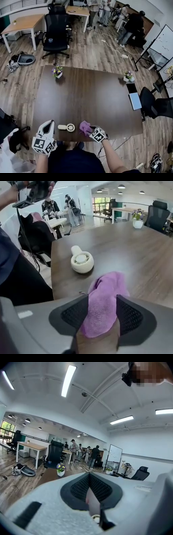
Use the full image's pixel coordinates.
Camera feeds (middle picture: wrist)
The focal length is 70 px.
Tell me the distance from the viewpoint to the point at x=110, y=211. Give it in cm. 257.3 cm
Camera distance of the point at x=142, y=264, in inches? 7.5 in
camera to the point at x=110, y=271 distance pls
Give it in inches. 8.3 in
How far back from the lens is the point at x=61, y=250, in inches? 14.4 in
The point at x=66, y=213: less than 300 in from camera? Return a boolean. True
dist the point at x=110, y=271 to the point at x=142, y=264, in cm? 12.7 cm
